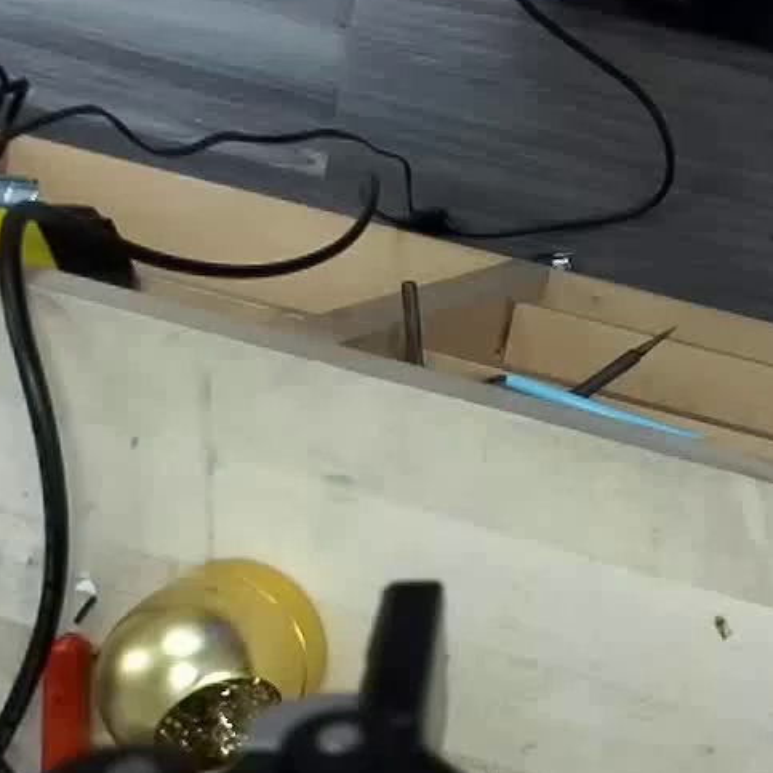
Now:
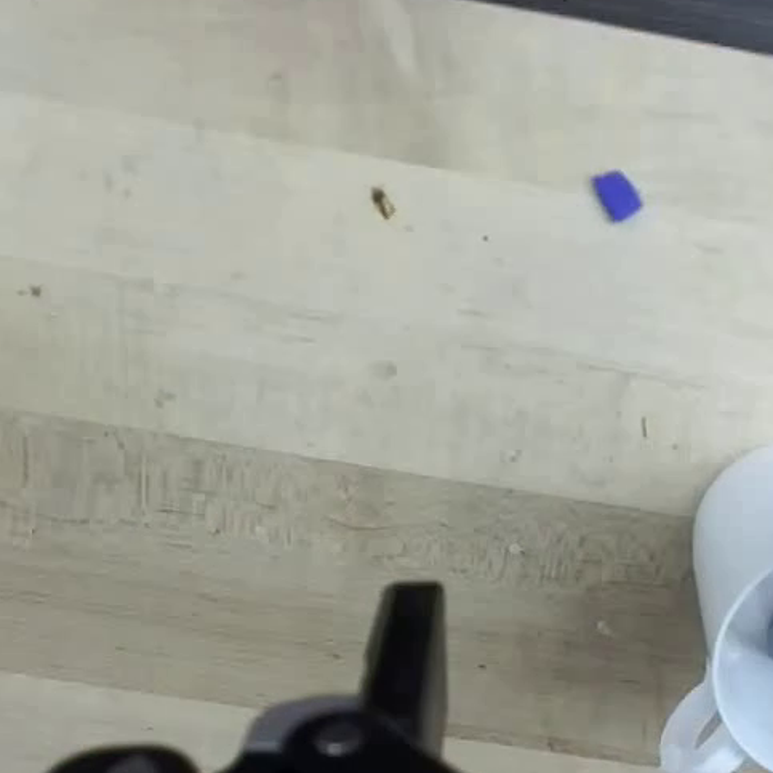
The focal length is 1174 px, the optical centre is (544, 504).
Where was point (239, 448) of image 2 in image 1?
out of view
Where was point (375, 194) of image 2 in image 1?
[717, 620]
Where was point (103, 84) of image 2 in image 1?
[524, 521]
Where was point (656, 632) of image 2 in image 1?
out of view
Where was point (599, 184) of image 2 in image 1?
out of view
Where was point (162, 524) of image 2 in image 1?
out of view
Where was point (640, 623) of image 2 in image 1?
out of view
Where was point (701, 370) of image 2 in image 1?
out of view
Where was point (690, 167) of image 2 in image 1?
out of view
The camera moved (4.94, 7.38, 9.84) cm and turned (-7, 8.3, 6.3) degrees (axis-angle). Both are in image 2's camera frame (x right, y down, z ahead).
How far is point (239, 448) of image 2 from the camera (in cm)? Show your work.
Same point in image 1: out of view, so can't triangulate
Estimated depth ≈ 35.9 cm
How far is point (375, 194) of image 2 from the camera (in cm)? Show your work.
Same point in image 1: (717, 620)
Lens distortion: small
Without the rotation = (717, 620) rotated by (7, -8.3, -6.3) degrees = (549, 466)
Parallax in y = 466 − 194 = 272 px
Pixels from centre = 466 − 504 = -38 px
Depth = (focal length × move down − pixels from centre × move ahead) ÷ parallax = (1174 × 7.38 − (-38) × 9.84) ÷ 272 = (8664.12 − (-373.92)) ÷ 272 = 9038.04 ÷ 272 = 33.2 cm
